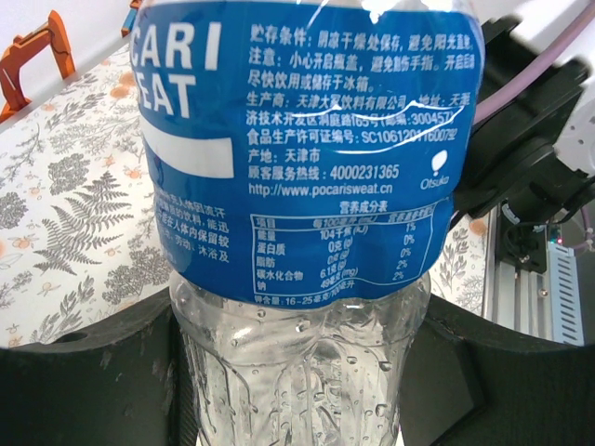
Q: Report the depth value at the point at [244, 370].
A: I'd say 7.9cm.
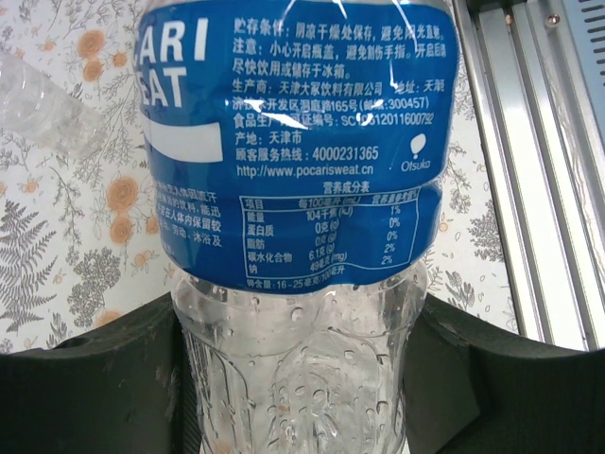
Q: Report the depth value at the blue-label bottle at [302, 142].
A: I'd say 5.6cm.
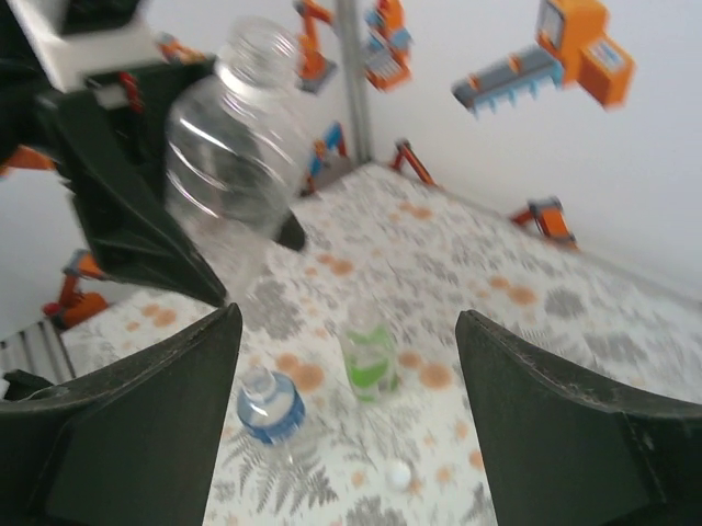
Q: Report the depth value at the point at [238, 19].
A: I'd say 73.6cm.
